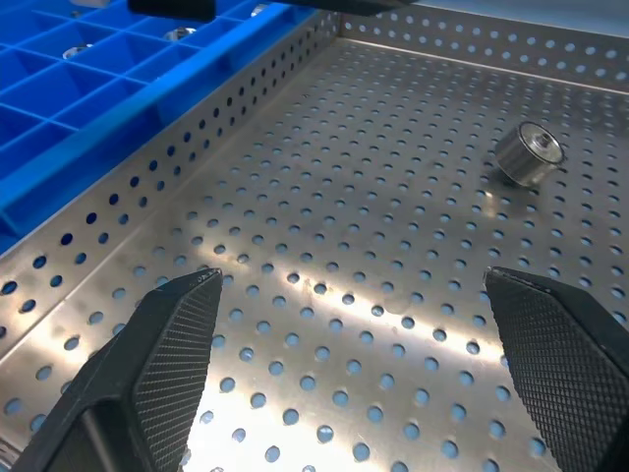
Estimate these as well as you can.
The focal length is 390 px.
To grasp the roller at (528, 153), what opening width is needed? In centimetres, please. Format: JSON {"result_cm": 4.2}
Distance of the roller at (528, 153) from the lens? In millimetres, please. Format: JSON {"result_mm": 257}
